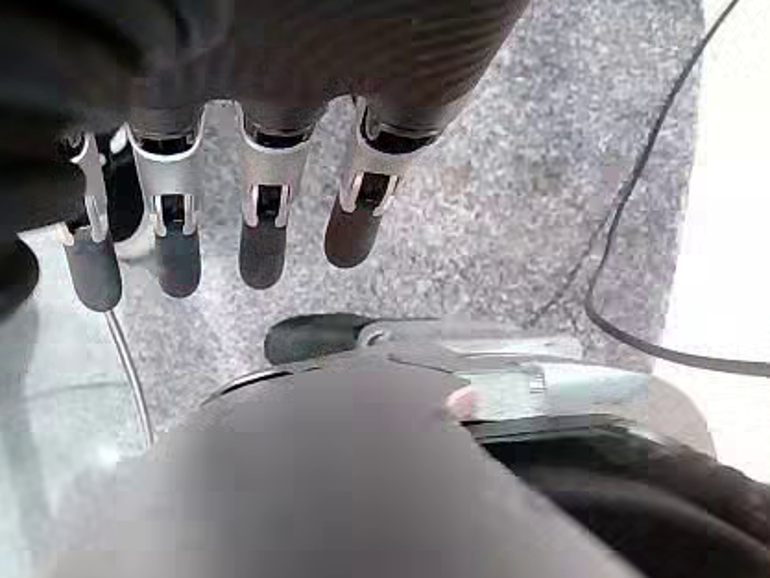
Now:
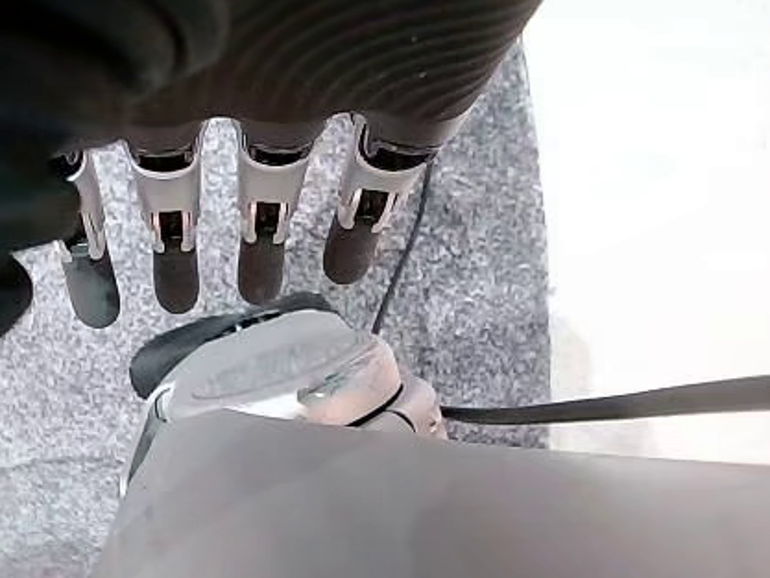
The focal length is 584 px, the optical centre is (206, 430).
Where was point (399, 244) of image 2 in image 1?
[536, 303]
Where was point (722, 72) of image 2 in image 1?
out of view
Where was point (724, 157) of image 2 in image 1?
out of view
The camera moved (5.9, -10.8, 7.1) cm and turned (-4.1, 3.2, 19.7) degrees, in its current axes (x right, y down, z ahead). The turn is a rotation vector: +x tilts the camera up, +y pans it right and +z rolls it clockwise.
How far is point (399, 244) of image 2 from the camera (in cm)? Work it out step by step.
In image 1: (536, 303)
Lens distortion: small
Without the rotation = (536, 303) rotated by (4.1, -3.2, -19.7) degrees = (434, 164)
Disparity in y = 164 - 244 = -80 px
Pixels from centre = 164 - 430 = -266 px
Depth = (focal length × move down - pixels from centre × move ahead) / disparity = (584 × (-10.8) - (-266) × 7.1) / (-80) = (-6307.2 - (-1888.6)) / (-80) = -4418.6 / (-80) = 55.2 cm
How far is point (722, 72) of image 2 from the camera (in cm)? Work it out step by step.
In image 1: out of view, so can't triangulate
Depth by eye ≈ 49.7 cm
